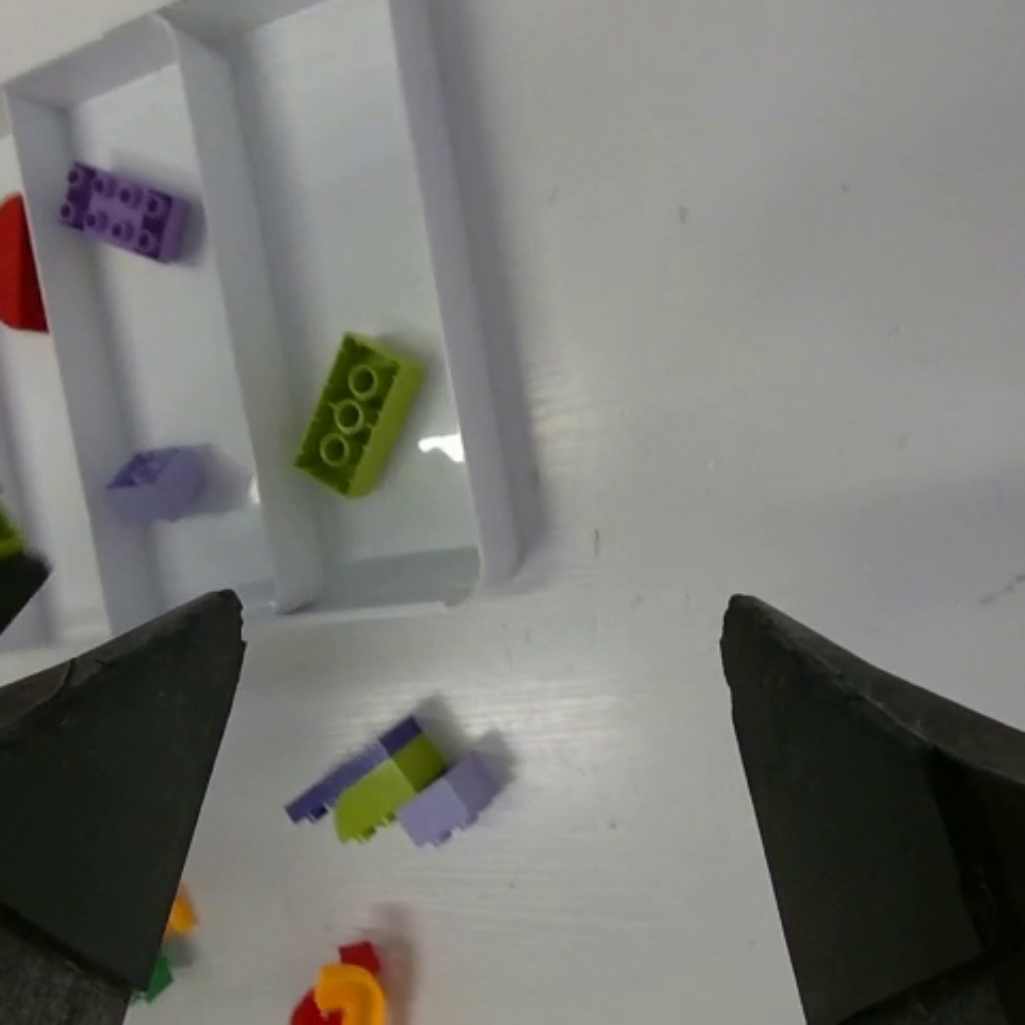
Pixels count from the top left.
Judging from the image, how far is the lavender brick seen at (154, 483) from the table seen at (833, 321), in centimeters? I'd say 29.4 centimeters.
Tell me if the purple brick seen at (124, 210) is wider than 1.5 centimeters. Yes.
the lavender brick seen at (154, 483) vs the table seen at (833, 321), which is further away The lavender brick is the farther one.
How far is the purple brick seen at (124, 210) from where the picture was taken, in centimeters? Roughly 38.3 centimeters.
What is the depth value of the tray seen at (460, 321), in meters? Estimated at 0.341 meters.
